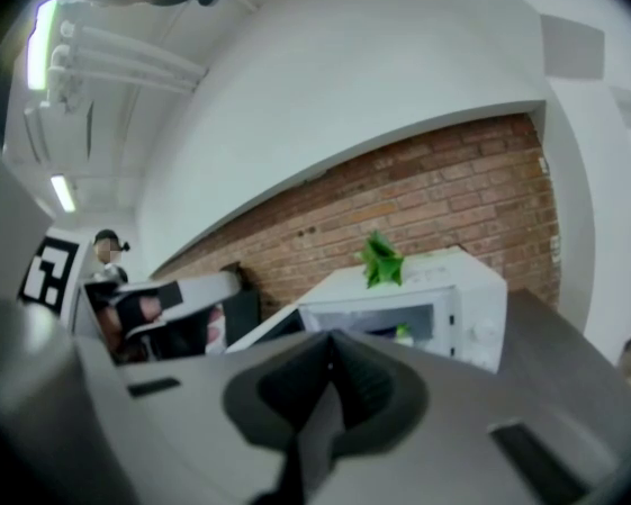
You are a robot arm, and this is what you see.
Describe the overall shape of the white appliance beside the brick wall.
It is boxy and rectangular.
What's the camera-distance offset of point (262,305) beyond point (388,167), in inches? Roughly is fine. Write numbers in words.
twenty inches
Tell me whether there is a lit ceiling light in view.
Yes, there is.
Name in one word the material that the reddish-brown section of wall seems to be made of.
Brick
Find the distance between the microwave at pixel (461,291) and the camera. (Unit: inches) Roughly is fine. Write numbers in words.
eight inches
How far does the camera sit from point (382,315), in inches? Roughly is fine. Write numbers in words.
twenty-two inches
